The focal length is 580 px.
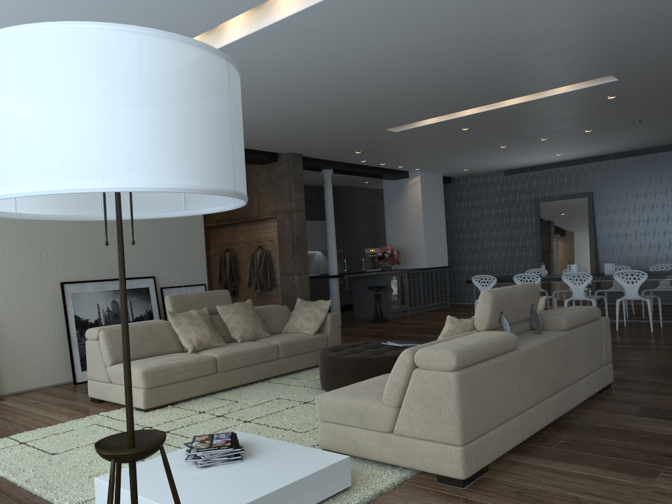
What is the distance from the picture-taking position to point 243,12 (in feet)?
13.6

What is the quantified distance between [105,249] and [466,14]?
16.0 feet

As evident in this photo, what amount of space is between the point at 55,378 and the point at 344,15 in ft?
16.3

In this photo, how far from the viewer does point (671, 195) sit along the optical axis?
430 inches

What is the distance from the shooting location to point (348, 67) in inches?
216

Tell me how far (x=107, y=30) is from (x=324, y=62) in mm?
4243

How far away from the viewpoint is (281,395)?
5.20 meters

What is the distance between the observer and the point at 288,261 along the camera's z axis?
31.3 feet

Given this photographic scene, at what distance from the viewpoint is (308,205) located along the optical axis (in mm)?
13614

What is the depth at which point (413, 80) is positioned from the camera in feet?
19.7

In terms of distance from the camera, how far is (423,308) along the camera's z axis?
1239cm

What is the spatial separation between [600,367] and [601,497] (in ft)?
6.92

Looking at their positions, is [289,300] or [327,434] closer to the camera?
[327,434]

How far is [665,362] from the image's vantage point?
569 cm

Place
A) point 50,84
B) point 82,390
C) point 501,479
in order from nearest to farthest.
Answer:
point 50,84 → point 501,479 → point 82,390

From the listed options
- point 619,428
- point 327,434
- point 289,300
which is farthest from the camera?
point 289,300

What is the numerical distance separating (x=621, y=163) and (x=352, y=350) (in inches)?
339

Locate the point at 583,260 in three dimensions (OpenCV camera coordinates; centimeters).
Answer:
(504, 18, 1185)

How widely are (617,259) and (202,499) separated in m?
11.0

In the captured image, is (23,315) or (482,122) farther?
(482,122)

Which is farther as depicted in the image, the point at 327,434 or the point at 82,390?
the point at 82,390

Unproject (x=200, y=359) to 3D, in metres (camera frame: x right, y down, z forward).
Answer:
(-1.23, 0.98, 5.29)

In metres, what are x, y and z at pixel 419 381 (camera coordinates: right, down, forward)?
(0.44, 0.68, 3.06)
